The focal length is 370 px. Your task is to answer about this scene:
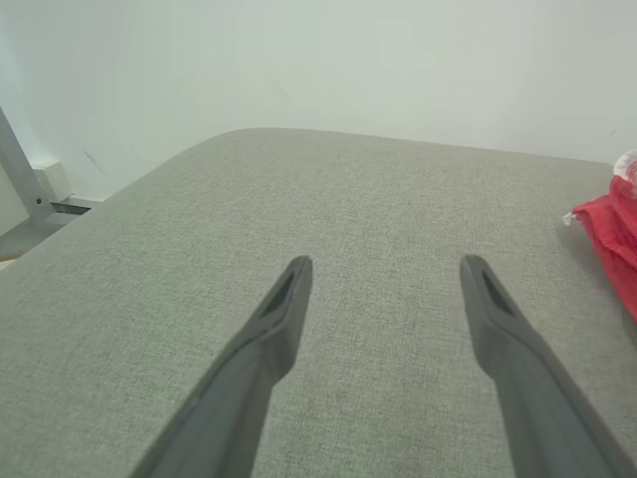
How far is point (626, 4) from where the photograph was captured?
44.2cm

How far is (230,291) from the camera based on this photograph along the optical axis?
0.822ft

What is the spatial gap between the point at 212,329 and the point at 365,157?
0.260 m

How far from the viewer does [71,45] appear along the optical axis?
75.2cm

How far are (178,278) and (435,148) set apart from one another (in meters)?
0.324

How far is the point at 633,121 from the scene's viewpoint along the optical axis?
0.504 m

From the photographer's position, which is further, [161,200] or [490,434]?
[161,200]

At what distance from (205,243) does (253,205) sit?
58 mm

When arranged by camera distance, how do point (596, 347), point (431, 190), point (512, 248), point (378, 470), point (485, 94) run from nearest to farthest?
point (378, 470) → point (596, 347) → point (512, 248) → point (431, 190) → point (485, 94)

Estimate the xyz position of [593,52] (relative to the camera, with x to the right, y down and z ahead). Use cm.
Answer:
(40.7, -28.3, 48.2)

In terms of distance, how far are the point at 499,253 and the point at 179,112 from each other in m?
0.684

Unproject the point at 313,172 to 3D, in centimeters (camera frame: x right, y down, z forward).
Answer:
(-0.2, -6.7, 37.8)

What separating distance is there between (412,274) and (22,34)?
36.02 inches

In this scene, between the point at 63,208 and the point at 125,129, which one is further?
the point at 63,208

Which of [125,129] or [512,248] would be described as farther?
[125,129]

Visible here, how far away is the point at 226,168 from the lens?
414 mm

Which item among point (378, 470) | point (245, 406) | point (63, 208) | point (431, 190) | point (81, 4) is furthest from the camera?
point (63, 208)

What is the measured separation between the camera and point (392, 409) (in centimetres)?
17.6

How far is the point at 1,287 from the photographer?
0.295 metres

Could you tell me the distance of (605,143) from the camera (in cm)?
53.5

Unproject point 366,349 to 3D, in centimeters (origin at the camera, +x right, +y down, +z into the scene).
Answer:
(2.8, 6.3, 20.3)

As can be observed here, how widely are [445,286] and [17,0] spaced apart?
0.931m

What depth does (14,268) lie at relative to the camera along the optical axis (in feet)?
1.030
